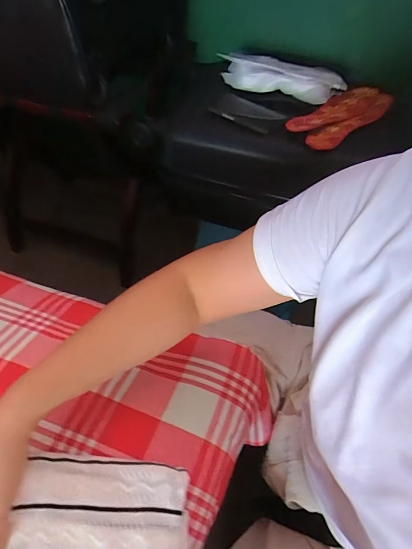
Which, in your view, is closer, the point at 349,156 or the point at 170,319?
the point at 170,319

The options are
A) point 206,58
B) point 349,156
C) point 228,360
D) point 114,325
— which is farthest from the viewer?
point 206,58

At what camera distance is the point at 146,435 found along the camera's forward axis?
38.9cm

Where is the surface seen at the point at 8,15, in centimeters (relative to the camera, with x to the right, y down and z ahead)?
(-29.3, -38.4, 51.0)

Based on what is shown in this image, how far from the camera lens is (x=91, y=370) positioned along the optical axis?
337mm

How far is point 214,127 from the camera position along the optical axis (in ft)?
2.23

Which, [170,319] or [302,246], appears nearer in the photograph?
[302,246]

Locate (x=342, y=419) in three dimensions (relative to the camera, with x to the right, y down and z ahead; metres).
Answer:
(0.123, 0.131, 0.310)

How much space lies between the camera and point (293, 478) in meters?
0.47

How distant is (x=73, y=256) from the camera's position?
1174 mm

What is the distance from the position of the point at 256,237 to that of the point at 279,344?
327mm

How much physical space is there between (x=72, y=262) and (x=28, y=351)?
785mm

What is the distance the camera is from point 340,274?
0.905ft

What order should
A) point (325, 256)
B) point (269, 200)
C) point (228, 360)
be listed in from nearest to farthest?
point (325, 256), point (228, 360), point (269, 200)

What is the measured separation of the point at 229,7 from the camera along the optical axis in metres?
0.81

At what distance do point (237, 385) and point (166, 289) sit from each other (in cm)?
17.1

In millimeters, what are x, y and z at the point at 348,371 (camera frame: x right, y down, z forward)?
(123, 84, 298)

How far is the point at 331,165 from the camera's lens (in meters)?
0.63

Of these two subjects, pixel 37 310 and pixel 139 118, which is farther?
pixel 139 118

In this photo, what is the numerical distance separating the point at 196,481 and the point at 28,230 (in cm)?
102.7

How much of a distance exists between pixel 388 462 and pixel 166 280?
258mm

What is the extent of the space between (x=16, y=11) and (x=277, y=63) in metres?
0.48

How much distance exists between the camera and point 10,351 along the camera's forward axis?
17.58 inches
